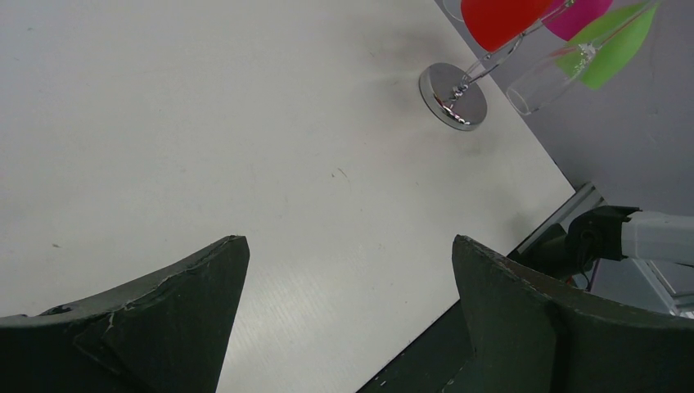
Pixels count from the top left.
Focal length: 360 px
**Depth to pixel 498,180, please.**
I'd estimate 64.2 centimetres.

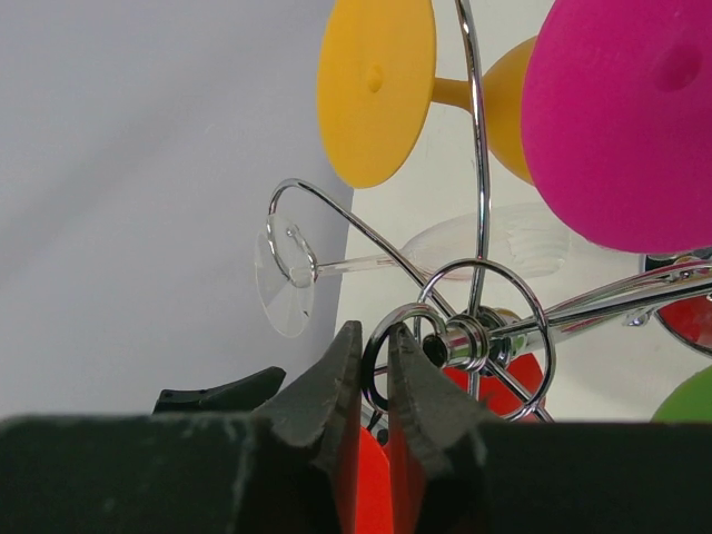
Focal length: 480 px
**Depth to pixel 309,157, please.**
I'd estimate 80.5 centimetres.

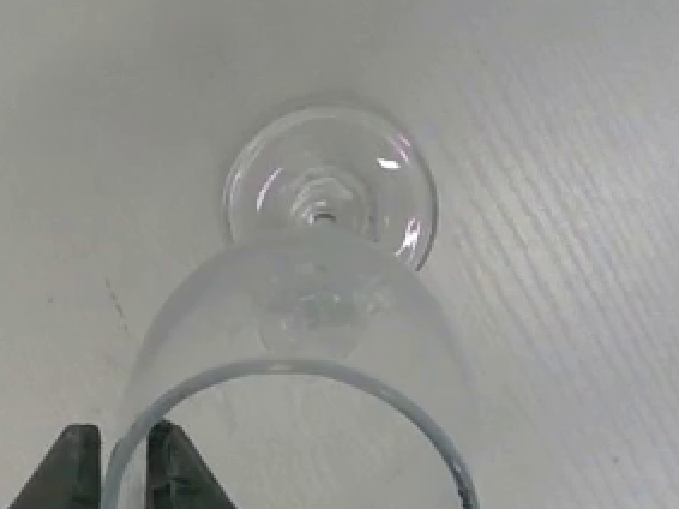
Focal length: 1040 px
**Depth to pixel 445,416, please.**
I'd estimate 34.4 centimetres.

